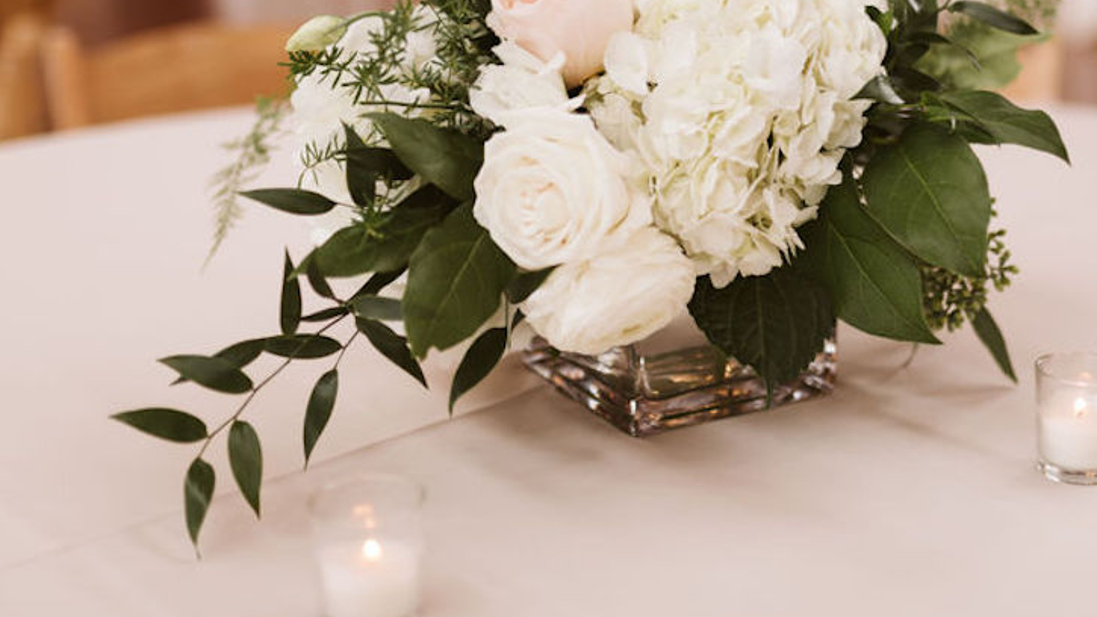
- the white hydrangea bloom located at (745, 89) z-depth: 111.3 centimetres.
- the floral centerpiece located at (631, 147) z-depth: 113.5 centimetres.
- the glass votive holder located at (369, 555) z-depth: 102.2 centimetres.
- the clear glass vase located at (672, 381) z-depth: 120.7 centimetres.
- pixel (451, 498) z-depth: 114.4 centimetres.
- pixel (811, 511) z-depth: 112.9 centimetres.
